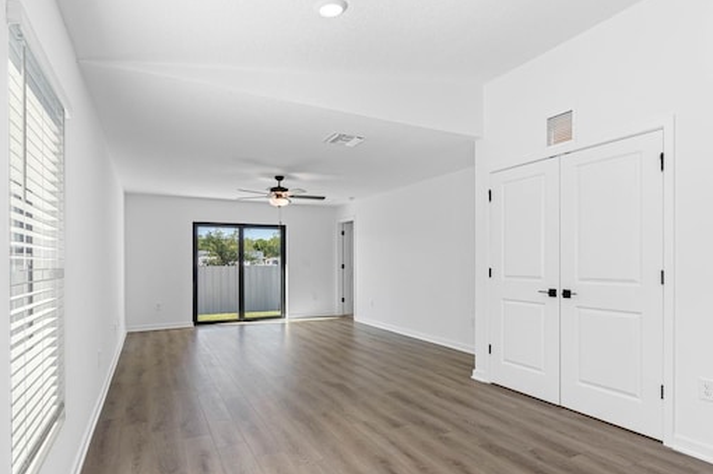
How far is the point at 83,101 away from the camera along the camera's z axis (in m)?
3.55

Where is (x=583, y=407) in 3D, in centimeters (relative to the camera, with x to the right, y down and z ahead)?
(173, 130, 345)

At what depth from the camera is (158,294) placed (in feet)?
29.1

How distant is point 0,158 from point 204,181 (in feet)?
19.8

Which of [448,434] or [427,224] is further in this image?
[427,224]

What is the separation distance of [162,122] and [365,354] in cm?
353

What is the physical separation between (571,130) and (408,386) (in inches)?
105

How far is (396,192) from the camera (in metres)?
8.17

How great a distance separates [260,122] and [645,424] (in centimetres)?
389

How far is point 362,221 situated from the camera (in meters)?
9.41

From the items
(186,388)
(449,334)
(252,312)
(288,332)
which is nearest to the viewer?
(186,388)

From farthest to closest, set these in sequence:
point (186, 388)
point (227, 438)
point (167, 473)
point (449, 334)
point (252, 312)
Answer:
point (252, 312) → point (449, 334) → point (186, 388) → point (227, 438) → point (167, 473)

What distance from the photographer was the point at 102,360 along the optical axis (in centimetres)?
427

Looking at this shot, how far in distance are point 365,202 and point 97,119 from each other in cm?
547

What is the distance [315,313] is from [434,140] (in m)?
6.26

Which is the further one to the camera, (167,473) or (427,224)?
(427,224)

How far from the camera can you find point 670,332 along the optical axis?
288cm

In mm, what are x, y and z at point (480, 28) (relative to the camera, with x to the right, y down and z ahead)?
(874, -1459, 3361)

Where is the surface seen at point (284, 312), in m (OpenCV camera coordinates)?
(-1.49, 1.59, 10.03)

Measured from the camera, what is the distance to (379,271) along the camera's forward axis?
8735 millimetres

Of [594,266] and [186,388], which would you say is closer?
[594,266]

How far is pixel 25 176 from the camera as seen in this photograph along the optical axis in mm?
1928

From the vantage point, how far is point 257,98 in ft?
12.8
